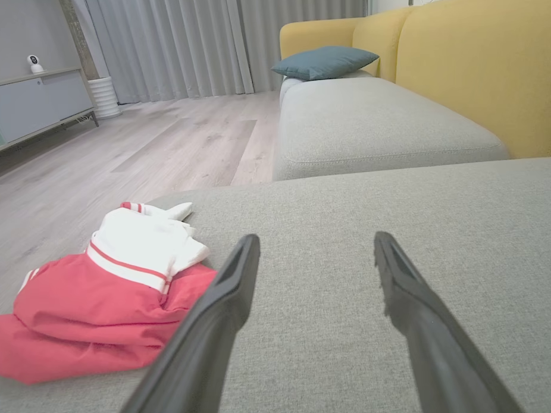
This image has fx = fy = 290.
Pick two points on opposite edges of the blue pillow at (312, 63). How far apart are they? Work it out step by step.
True size ≈ 65.6 cm
Edge pixels: (272, 67), (378, 58)
Size in the image = √((378 − 272)² + (67 − 58)²) = 106 px
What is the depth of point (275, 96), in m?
3.255
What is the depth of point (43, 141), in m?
2.326
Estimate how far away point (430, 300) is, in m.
0.074
